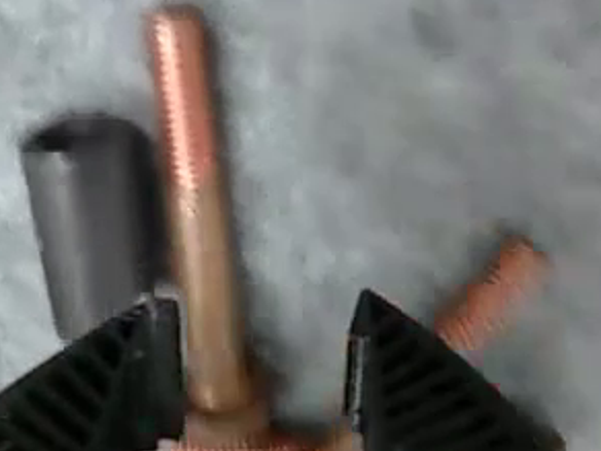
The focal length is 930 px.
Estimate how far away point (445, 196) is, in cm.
15.7
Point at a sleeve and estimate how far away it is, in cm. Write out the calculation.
Pixel: (89, 221)
Edge pixels: (36, 234), (159, 209)
Span in the image = sqrt((159 - 36)**2 + (234 - 209)**2) = 126 px
True span ~ 2.1 cm
Depth = focal length * true span / span in the image = 930 * 2.1 / 126 = 15.5 cm
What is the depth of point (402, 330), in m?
0.116
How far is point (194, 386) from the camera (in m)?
0.170
